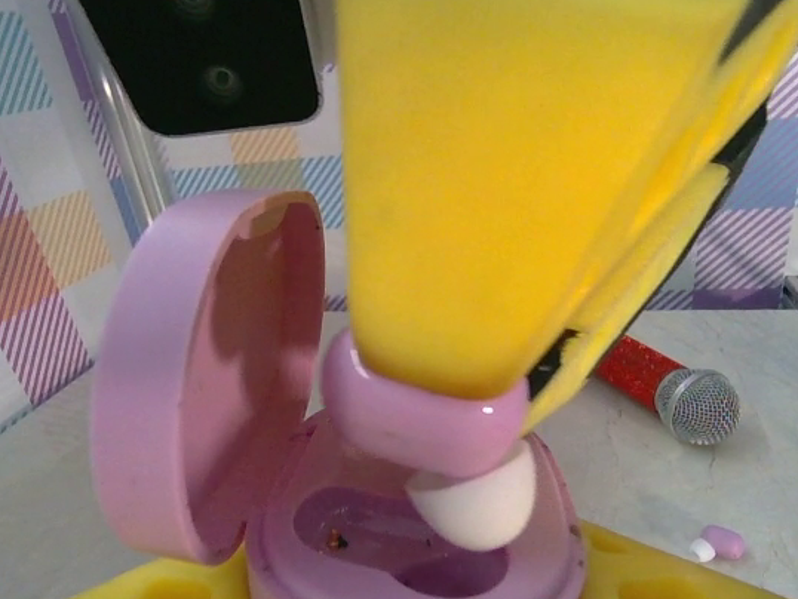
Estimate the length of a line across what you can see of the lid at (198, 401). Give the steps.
Actual size ≈ 4.1 cm
Edge pixels: (170, 554), (237, 190)
Size in pixels = √((237 - 170)² + (554 - 190)²) = 370 px
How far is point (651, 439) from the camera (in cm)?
40.8
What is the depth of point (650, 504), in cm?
35.5
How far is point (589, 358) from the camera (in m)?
0.074
